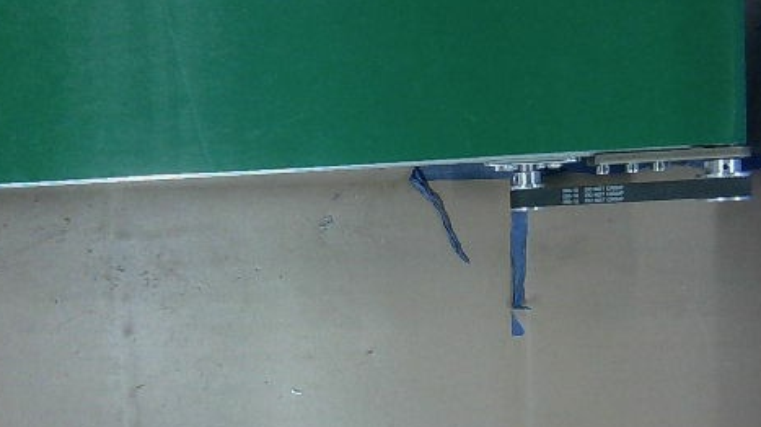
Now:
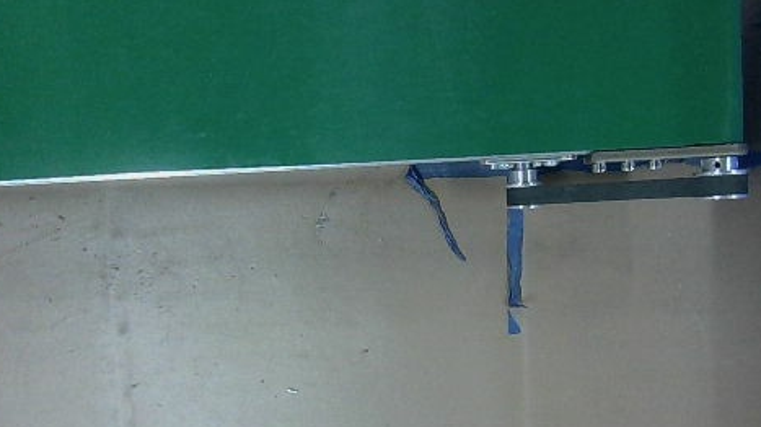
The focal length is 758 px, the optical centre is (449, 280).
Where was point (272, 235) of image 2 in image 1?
[277, 237]
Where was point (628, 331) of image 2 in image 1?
[631, 333]
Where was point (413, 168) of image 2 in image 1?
[416, 170]
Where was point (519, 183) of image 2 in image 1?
[522, 185]
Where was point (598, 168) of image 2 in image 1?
[602, 170]
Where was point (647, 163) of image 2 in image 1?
[651, 165]
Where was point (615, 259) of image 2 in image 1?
[618, 261]
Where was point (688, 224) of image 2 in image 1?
[691, 225]
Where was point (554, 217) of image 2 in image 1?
[558, 219]
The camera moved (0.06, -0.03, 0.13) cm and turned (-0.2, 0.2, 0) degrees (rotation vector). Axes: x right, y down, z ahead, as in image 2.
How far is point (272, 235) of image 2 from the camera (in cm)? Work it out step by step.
Same point in image 1: (277, 237)
Lens distortion: small
With the camera's turn undone = (277, 237) rotated by (0.2, -0.2, 0) degrees = (274, 234)
Shift in x = 274 - 272 = 2 px, too small to triangulate
Depth by eye ≈ 46.3 cm
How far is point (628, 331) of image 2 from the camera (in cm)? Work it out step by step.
Same point in image 1: (631, 333)
Lens distortion: small
With the camera's turn undone = (631, 333) rotated by (0.2, -0.2, 0) degrees = (628, 330)
Shift in y = 330 - 331 = -1 px, too small to triangulate
Depth by eye ≈ 46.6 cm
